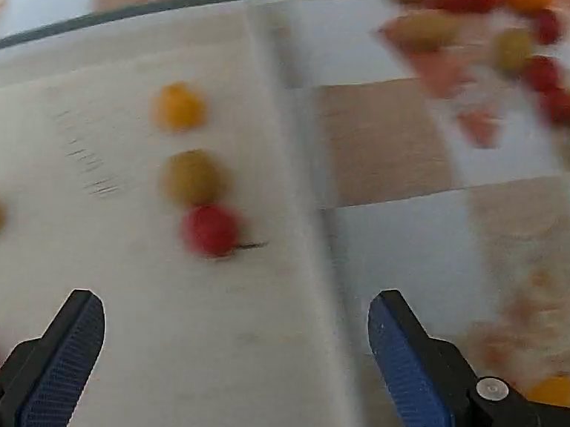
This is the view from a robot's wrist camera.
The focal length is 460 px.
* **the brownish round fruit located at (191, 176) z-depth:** 19 cm
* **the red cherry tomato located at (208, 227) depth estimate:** 18 cm
